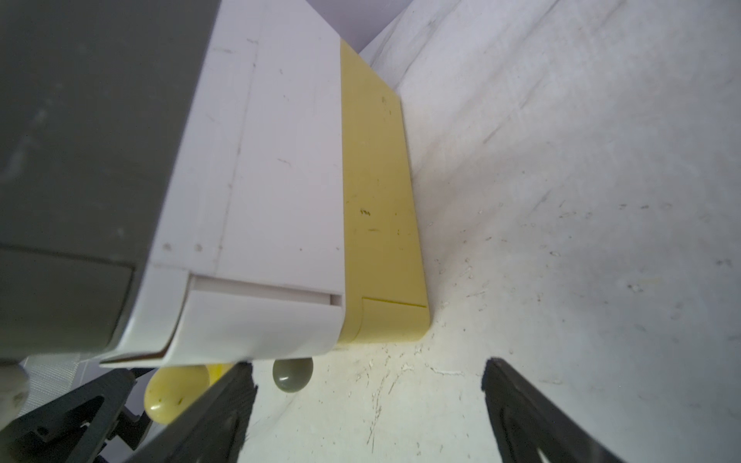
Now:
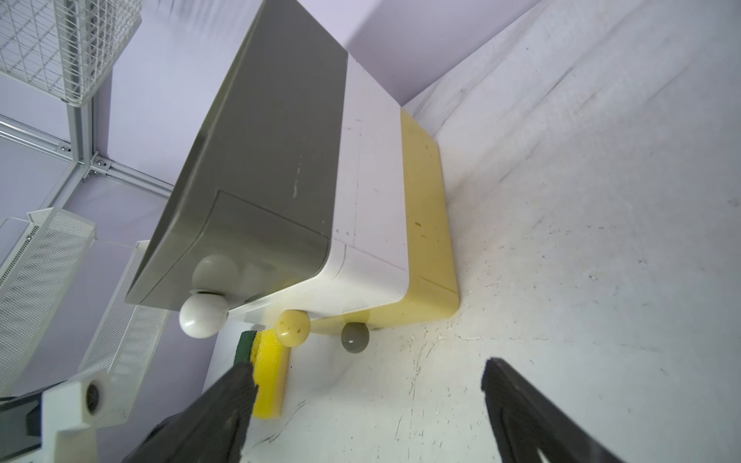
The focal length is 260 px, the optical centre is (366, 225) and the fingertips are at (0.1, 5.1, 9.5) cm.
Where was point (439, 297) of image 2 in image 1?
[398, 320]
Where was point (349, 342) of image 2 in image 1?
[282, 380]
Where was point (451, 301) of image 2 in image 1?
[418, 322]
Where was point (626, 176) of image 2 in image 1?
[686, 121]
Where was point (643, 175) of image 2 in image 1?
[716, 117]
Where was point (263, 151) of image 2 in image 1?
out of view
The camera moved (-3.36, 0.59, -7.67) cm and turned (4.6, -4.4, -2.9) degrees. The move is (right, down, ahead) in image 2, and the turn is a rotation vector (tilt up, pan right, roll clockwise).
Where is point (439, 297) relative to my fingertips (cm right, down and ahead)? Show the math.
In image 1: (398, 320)
Lens distortion: small
With the camera's turn undone = (398, 320) rotated by (-4.6, 4.4, 2.9) degrees = (414, 348)
Shift in y = 348 - 297 = 51 px
Pixels from centre = 348 - 225 = 123 px
Depth = (focal length · move down - pixels from centre · move ahead) / shift = (260 · 0.59 - 123 · (-7.67)) / 51 = (153.4 - (-943.41)) / 51 = 1096.81 / 51 = 21.5 cm
Right of the camera ≈ 6.1 cm
Down from the camera ≈ 5.6 cm
From the fingertips = (right, down, depth) - fingertips = (6.1, 5.6, 21.5) - (0.1, 5.1, 9.5) = (6.0, 0.5, 12.0) cm
Between the fingers? no
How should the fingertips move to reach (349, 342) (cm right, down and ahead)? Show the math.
In image 1: (282, 380)
Lens distortion: small
With the camera's turn undone = (282, 380) rotated by (-4.6, 4.4, 2.9) degrees = (291, 401)
Shift in y = 401 - 342 = 59 px
Pixels from centre = 401 - 225 = 176 px
Depth = (focal length · move down - pixels from centre · move ahead) / shift = (260 · 0.59 - 176 · (-7.67)) / 59 = (153.4 - (-1349.92)) / 59 = 1503.32 / 59 = 25.5 cm
Right of the camera ≈ -1.6 cm
Down from the camera ≈ 10.7 cm
From the fingertips = (right, down, depth) - fingertips = (-1.6, 10.7, 25.5) - (0.1, 5.1, 9.5) = (-1.7, 5.6, 16.0) cm
Between the fingers? no
